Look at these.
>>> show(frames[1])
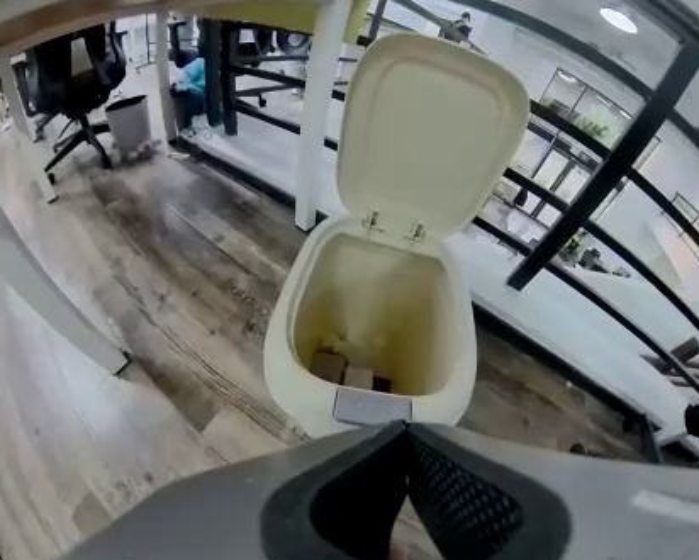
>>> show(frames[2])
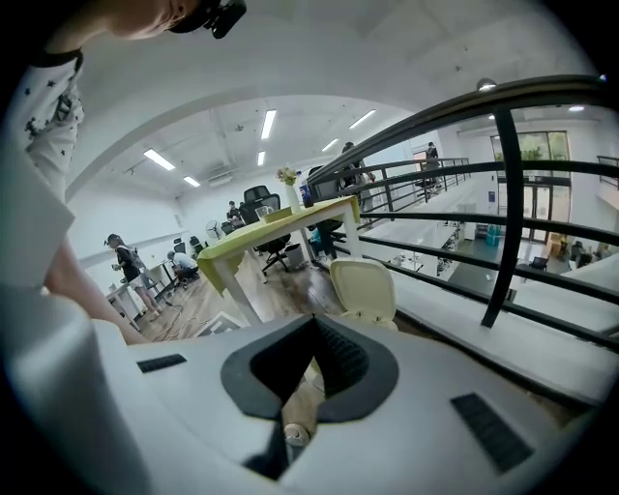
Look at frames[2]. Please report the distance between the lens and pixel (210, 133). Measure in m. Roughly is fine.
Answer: 2.80 metres.
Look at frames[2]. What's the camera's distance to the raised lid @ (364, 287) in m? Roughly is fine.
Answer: 0.40 metres.
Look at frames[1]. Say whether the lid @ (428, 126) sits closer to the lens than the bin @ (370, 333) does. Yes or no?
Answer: Yes.
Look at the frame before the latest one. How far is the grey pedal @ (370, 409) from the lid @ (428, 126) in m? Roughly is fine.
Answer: 0.28 metres.
